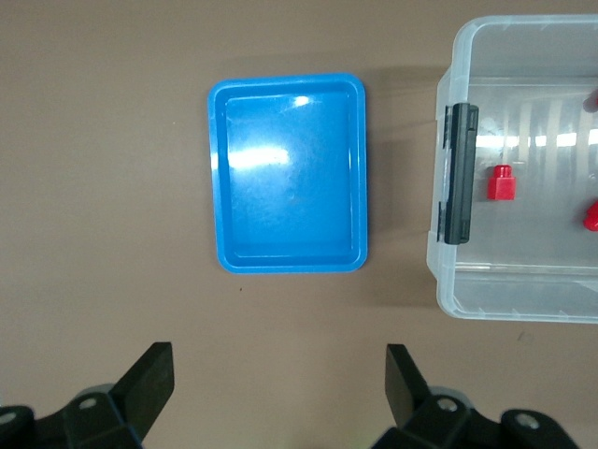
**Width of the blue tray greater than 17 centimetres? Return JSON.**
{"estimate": true}

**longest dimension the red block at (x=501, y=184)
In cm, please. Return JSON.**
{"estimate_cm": 5.7}

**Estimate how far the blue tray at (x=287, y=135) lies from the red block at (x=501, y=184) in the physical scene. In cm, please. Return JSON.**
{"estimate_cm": 36.2}

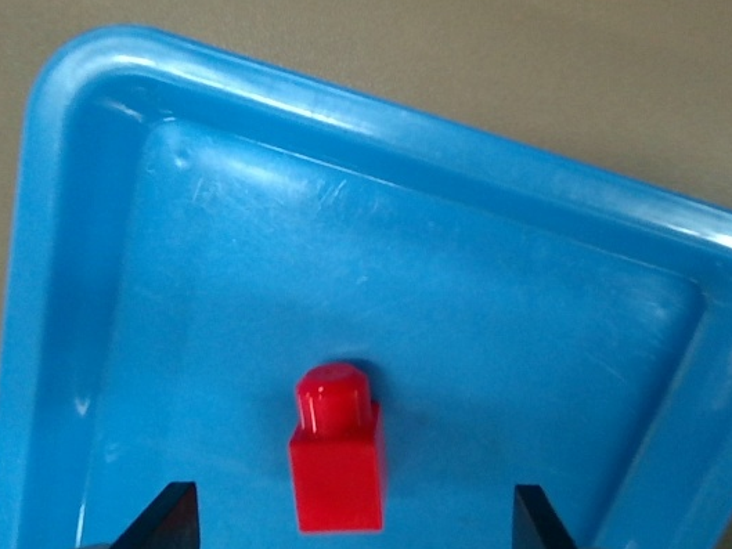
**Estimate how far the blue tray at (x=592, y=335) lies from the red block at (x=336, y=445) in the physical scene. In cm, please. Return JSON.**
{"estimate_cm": 10.2}

